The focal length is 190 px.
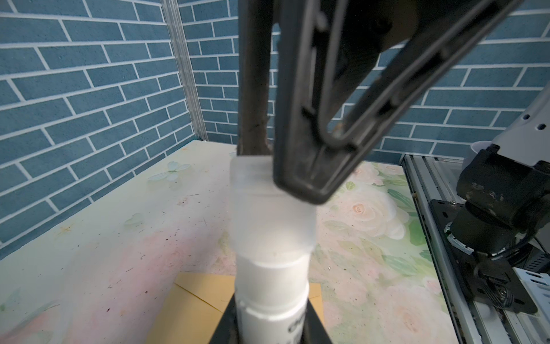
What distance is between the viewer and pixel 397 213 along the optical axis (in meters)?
0.39

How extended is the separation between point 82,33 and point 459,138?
93.1 centimetres

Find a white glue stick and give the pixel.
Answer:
(272,268)

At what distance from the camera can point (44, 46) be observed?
37.5 centimetres

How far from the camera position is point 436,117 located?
49.7cm

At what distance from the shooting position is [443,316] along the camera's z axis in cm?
24.7

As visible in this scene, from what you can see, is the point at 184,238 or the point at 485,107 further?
the point at 485,107

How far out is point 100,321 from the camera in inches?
10.34

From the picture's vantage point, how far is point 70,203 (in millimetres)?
453

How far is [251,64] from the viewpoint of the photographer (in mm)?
63

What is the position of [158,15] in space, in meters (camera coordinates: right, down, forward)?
(-0.323, -0.479, 0.571)

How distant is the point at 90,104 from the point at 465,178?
2.433 feet

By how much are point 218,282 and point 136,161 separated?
1.583 ft

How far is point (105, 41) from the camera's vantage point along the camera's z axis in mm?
463

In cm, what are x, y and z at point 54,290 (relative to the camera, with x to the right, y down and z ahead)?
(-33.7, 14.9, 30.3)

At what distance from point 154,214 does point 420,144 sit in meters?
0.71

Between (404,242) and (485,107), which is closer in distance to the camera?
(404,242)

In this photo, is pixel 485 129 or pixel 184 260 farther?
pixel 485 129
